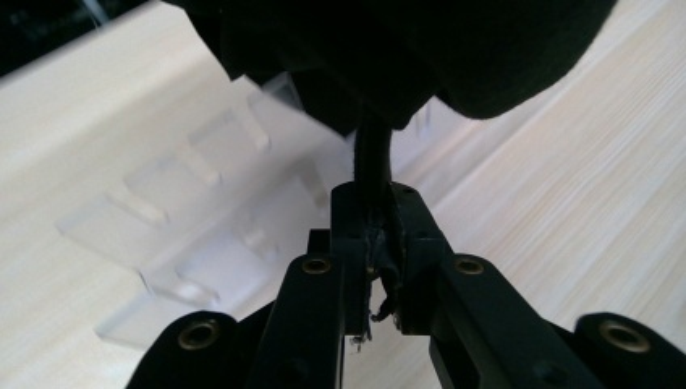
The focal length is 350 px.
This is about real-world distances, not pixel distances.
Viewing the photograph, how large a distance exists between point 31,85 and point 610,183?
51.1 cm

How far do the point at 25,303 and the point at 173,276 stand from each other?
0.102 m

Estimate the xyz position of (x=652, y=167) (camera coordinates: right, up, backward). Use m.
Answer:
(0.198, 0.017, -0.222)

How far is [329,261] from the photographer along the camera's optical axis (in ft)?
0.244

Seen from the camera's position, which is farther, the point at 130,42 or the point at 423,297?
the point at 130,42

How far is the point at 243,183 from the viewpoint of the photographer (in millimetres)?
233

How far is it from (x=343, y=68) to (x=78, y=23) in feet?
6.534

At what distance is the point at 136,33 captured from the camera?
0.377 m

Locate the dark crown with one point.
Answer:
(421,55)

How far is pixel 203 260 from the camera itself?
22.9cm

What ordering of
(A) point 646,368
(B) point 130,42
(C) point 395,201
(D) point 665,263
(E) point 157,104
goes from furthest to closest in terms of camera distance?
(B) point 130,42, (E) point 157,104, (D) point 665,263, (C) point 395,201, (A) point 646,368

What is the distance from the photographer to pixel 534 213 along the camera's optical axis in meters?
0.218

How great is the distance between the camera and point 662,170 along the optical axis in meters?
0.220

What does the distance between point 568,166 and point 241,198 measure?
219 mm

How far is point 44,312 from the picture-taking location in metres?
0.226

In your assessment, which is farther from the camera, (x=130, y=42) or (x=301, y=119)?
(x=130, y=42)

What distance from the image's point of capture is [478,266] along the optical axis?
0.074 metres

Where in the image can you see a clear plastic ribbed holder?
(194, 219)

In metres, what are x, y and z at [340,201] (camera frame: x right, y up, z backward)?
(-0.001, -0.002, -0.097)
